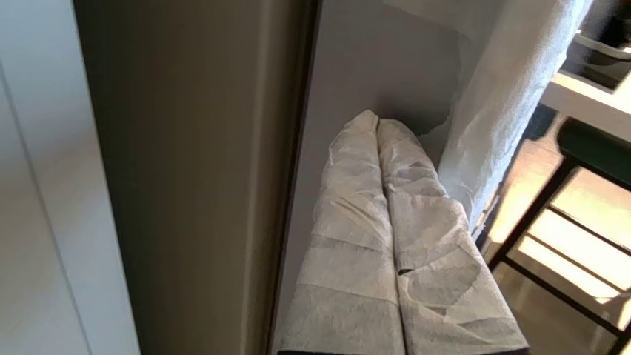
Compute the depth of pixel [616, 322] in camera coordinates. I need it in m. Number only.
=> 1.35
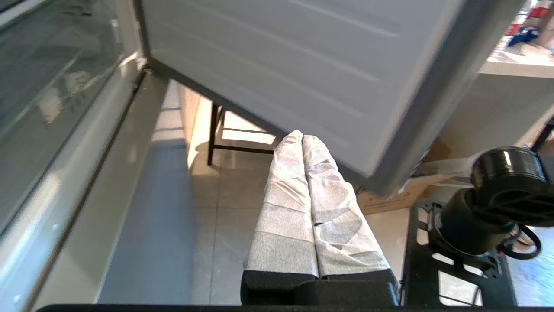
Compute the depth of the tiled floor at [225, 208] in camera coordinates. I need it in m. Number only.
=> 1.42
